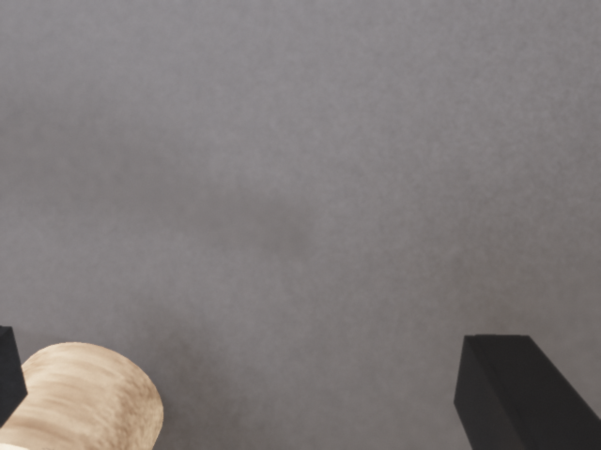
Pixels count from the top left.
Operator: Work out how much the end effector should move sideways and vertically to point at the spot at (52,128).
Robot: Left 44 mm; up 30 mm
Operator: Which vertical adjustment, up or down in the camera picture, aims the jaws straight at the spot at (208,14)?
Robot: Up
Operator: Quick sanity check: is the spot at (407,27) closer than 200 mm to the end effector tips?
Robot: Yes
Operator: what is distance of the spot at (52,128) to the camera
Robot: 100 mm
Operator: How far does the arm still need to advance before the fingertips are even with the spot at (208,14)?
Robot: 37 mm
